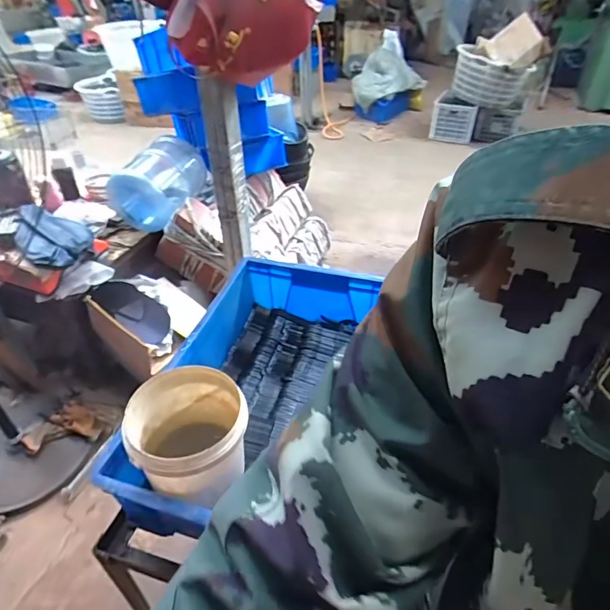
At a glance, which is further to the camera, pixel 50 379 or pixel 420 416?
pixel 50 379

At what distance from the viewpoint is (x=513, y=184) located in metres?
0.150

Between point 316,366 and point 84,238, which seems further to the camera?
point 84,238

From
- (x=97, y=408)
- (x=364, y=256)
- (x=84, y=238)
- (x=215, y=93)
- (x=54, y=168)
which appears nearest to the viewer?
(x=215, y=93)

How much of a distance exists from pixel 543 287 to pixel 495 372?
0.035 m

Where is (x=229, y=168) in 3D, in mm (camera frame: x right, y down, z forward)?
(-246, -443, 1392)

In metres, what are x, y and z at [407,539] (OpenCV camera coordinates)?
(0.044, 0.102, 0.186)

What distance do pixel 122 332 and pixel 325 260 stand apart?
4.335 feet

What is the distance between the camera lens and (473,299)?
15.8cm

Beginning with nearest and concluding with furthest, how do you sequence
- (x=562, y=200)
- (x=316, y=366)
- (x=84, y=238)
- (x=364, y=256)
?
(x=562, y=200) < (x=316, y=366) < (x=84, y=238) < (x=364, y=256)

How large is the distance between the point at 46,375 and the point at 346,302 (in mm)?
1529

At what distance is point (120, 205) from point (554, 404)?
75.54 inches

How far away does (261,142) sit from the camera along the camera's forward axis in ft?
6.604

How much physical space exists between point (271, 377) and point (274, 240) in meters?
1.270

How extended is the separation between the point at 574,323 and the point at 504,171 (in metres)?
0.058

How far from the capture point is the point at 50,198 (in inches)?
80.67

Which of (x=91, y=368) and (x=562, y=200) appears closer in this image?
(x=562, y=200)

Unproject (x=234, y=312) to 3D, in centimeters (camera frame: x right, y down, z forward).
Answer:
(-14.4, 1.4, 86.7)

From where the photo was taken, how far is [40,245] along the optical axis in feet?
4.663

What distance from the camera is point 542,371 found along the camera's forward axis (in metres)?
0.145

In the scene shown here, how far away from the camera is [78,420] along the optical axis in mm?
1519

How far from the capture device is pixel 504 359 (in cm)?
15.0

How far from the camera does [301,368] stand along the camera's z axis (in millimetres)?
844
